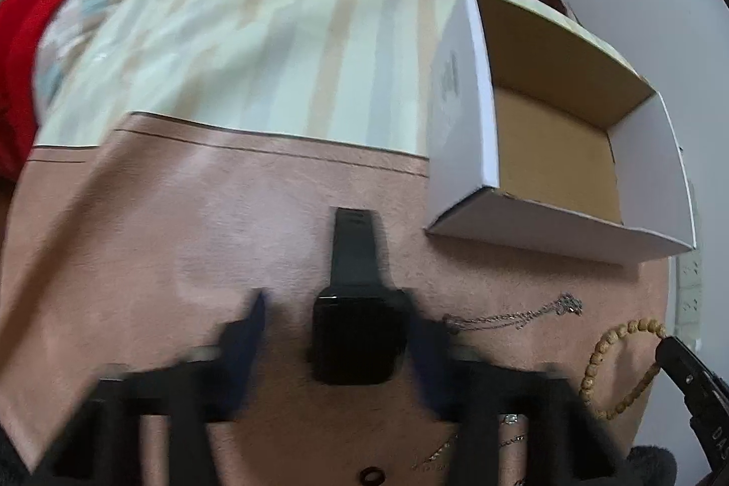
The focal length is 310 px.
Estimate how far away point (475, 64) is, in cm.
9.8
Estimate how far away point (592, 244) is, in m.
0.113
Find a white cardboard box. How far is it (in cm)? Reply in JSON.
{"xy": [554, 148], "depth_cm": 17.0}
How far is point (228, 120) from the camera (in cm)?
16.4
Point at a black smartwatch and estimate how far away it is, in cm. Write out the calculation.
Pixel: (358, 316)
Opposite edges: (318, 294), (410, 304)
Apparent size = √((410 − 318)² + (304 − 294)²) = 93 px
Actual size ≈ 3.1 cm
Distance from the camera = focal length × actual size ÷ apparent size = 310 × 3.1 ÷ 93 = 10.3 cm
